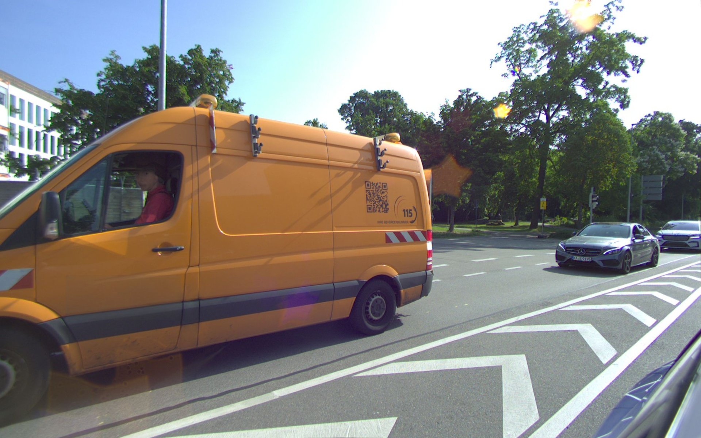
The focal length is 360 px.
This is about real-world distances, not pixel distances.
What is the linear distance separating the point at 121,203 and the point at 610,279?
33.9ft

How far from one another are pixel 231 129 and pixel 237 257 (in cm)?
126

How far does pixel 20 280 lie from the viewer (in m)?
2.60

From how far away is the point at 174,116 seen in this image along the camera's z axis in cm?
340

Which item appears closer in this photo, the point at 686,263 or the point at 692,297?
the point at 692,297

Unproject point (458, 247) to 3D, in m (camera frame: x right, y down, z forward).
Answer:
(5.50, 1.54, 17.72)

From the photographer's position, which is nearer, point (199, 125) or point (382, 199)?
point (199, 125)

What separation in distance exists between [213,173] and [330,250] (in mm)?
1552

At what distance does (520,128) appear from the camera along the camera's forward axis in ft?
115

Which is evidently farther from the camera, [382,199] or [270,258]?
[382,199]

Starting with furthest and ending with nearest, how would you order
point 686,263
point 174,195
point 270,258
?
point 686,263, point 270,258, point 174,195

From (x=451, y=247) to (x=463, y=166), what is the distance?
1280cm

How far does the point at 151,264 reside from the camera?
10.3ft

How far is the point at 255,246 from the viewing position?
3716mm

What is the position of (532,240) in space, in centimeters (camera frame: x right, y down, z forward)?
(1192, 159, 2319)

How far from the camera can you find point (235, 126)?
3.76 metres

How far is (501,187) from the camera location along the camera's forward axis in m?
54.0

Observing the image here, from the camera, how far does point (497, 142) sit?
3032 centimetres

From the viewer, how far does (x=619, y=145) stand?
84.3 ft

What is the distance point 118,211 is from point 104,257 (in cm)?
57

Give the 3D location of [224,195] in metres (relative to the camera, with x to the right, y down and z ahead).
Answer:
(-1.19, -0.18, 3.58)

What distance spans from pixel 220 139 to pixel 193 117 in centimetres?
31

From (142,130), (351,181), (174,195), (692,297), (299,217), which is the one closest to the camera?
(142,130)
